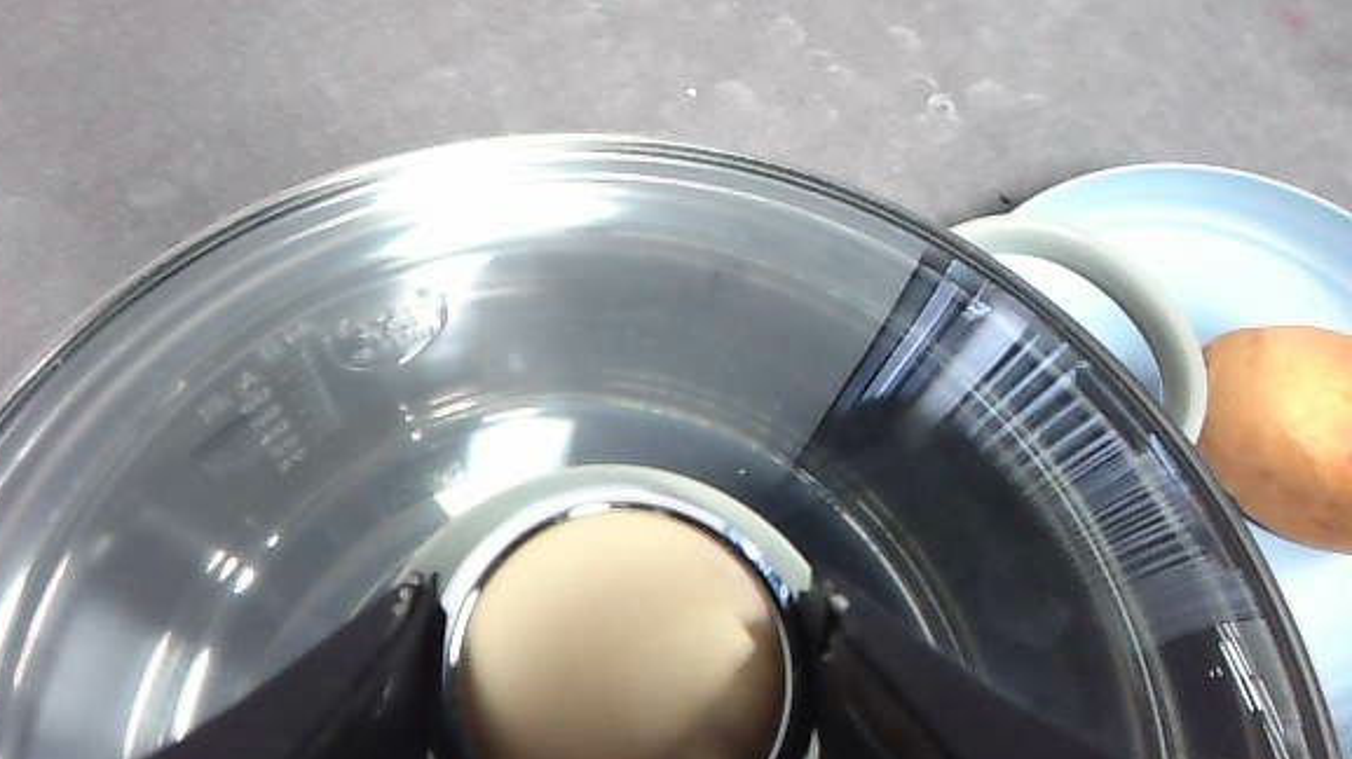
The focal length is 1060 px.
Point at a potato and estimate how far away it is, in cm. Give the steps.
Pixel: (1275, 436)
Edges: (1275, 329), (1275, 530)
Apparent size = 530 - 329 = 201 px
True size ≈ 6.2 cm
Distance from the camera = focal length × true size / apparent size = 1060 × 6.2 / 201 = 32.7 cm
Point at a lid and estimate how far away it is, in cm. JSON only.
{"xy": [432, 331], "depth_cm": 23.0}
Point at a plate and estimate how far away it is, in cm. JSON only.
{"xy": [1245, 249], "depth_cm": 38.3}
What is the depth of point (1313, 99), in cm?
41.8
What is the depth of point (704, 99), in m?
0.40
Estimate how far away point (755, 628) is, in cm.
12.1
